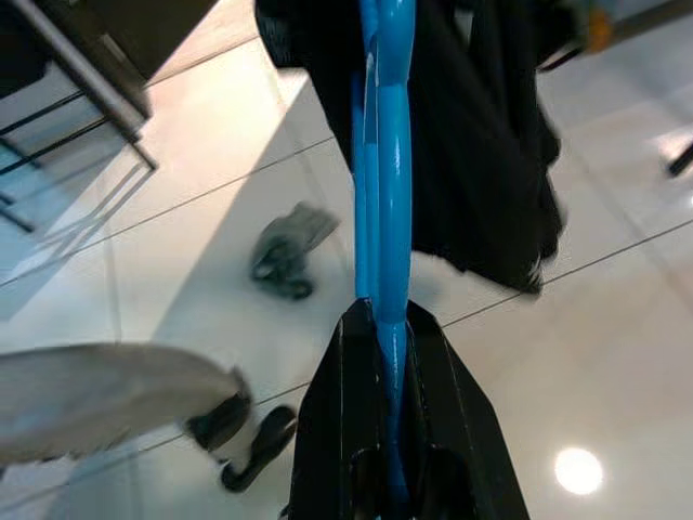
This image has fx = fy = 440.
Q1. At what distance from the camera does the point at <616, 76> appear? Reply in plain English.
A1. Approximately 96.4 cm.

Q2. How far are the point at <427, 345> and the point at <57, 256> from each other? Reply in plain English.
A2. Around 129.8 cm, point to point.

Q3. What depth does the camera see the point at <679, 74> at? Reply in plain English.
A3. The camera is 93.0 cm from the point at <679, 74>.

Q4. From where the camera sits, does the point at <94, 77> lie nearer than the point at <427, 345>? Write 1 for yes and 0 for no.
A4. 0

